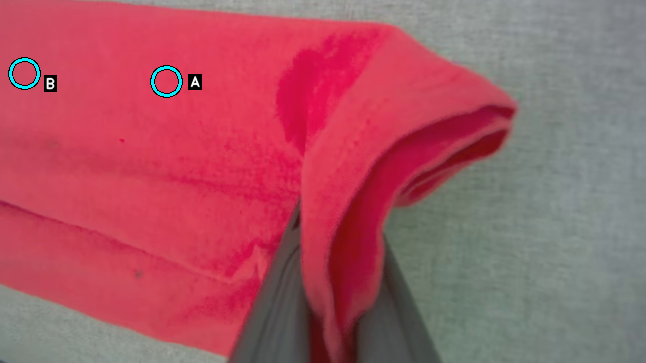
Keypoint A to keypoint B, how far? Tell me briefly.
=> Somewhere around 7.9 centimetres.
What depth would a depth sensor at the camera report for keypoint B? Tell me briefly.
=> Somewhere near 13.6 centimetres.
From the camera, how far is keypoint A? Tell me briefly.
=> Somewhere near 12.0 centimetres.
